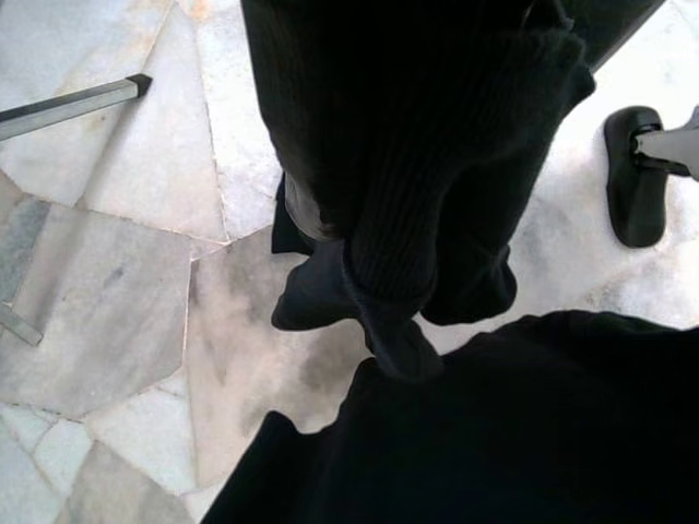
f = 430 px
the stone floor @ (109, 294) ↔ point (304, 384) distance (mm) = 314
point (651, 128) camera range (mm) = 541
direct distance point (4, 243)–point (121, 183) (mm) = 203
